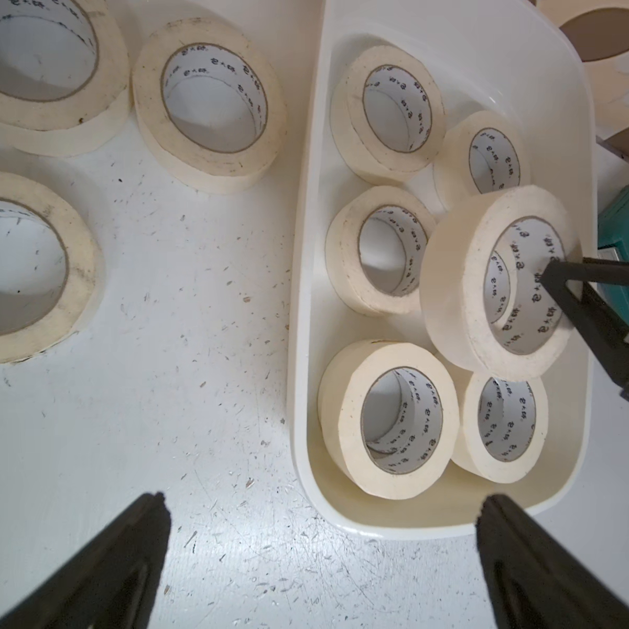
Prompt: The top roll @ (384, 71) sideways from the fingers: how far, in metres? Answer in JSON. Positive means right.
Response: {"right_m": 0.059}

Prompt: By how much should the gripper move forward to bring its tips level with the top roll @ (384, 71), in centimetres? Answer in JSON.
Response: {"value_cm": 34.3}

